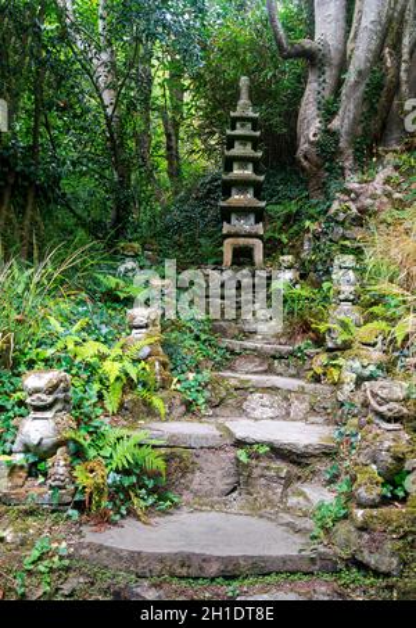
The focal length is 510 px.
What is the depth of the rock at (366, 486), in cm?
275.0
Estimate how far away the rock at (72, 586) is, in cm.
253.1
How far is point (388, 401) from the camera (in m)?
2.947
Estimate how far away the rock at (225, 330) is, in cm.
570.3
